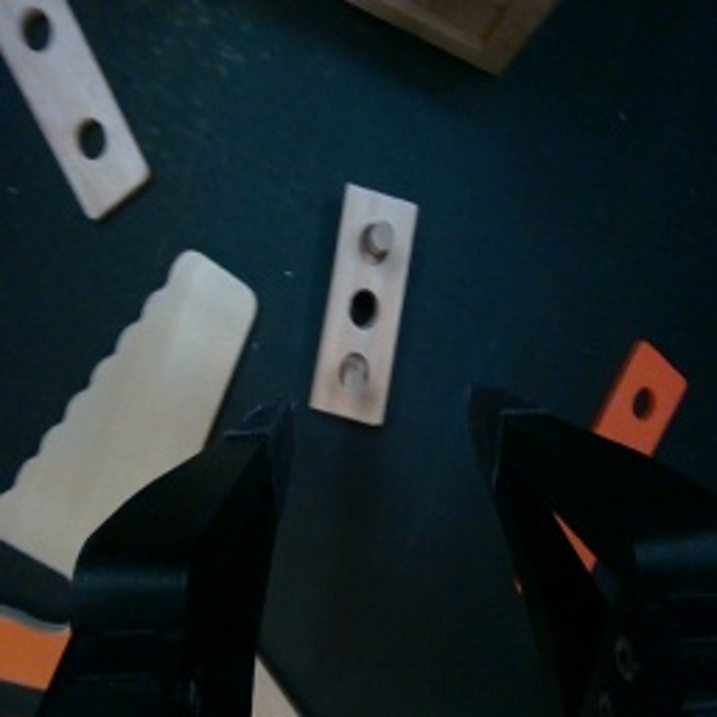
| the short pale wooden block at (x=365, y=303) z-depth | 185 millimetres. |
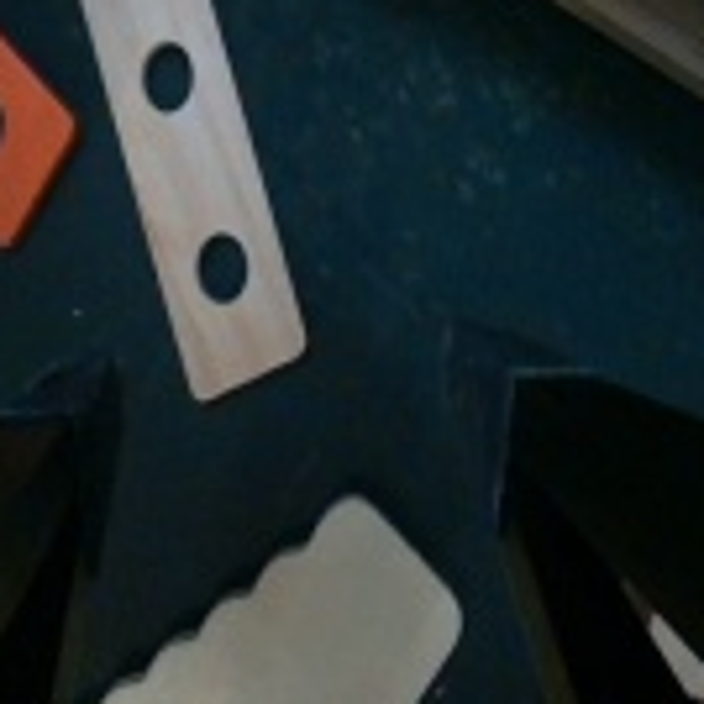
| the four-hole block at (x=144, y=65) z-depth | 184 millimetres. |
